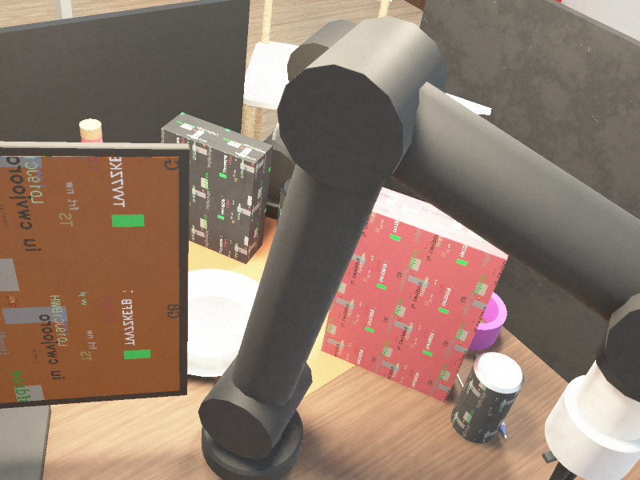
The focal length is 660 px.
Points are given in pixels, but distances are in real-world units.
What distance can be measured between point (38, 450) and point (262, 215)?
1.576 feet

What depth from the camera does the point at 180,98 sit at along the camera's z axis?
1.430 m

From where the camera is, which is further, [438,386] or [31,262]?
[438,386]

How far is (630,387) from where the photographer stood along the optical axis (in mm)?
486

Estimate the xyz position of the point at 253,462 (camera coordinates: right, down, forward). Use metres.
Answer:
(-0.081, 0.269, 0.800)

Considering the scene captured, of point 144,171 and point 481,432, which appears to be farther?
point 481,432

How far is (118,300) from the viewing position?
25.68 inches

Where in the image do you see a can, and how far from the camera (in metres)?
[486,397], 0.841 metres

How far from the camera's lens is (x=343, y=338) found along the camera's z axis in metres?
0.954

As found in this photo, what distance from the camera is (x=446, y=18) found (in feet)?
4.395

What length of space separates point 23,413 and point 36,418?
0.062ft

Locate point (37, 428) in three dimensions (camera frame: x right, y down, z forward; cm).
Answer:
(-35.3, 23.5, 82.4)

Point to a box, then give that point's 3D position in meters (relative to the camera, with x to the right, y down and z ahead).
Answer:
(224, 186), at (-0.148, -0.084, 1.026)

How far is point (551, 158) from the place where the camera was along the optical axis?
124.6cm

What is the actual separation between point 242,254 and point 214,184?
0.440 feet

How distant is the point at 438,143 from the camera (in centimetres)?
46.7

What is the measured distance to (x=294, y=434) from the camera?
32.93 inches

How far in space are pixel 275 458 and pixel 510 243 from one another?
462 millimetres

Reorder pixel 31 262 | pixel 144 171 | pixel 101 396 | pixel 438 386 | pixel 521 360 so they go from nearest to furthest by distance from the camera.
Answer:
pixel 144 171
pixel 31 262
pixel 101 396
pixel 438 386
pixel 521 360
